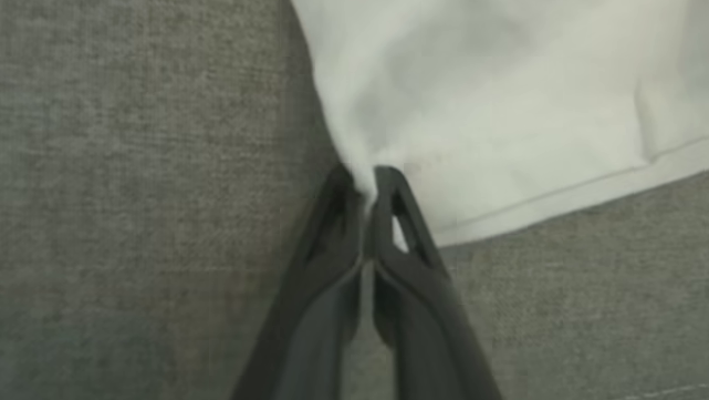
How far is point (559, 32) from where the picture was taken in mm? Return JSON.
Answer: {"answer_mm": 116}
is point (514, 342) further away than 200 mm from cam
Return JSON.
Answer: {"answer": false}
Could you estimate how far point (315, 254) is from the camera in mm? Return JSON.
Answer: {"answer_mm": 85}
What's the range from the camera to point (584, 183) in mm? Return JSON.
Answer: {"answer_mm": 118}
Say the depth of point (678, 17). Give it in mm. Return JSON.
Answer: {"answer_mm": 127}
